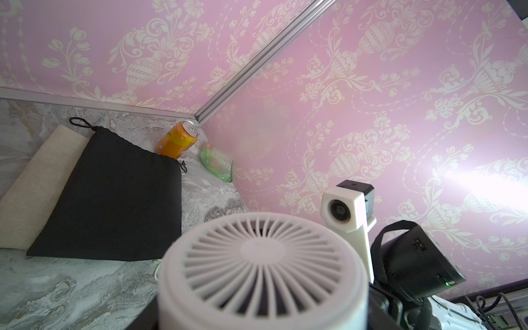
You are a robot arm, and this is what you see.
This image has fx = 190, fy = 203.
How far apart sideways are the gripper tips and the orange can at [180, 138], and in what direction (cm)?
Answer: left by 20.8
The black cloth pouch at [116, 216] within 20 cm of the fingers' ends? (yes/no)
Answer: No.
how much further does the gripper need to advance to be level with the orange can at [180, 138]
Give it in cm. Just the number.
Answer: 38.7
